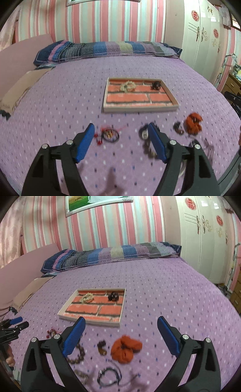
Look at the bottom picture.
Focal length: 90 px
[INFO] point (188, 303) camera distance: 377 millimetres
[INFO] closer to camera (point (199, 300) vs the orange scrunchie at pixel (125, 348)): the orange scrunchie at pixel (125, 348)
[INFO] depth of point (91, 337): 314 millimetres
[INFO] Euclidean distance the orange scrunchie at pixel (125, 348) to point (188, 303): 374 millimetres
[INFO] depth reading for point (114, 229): 1394 millimetres
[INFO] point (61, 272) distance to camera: 1139 millimetres
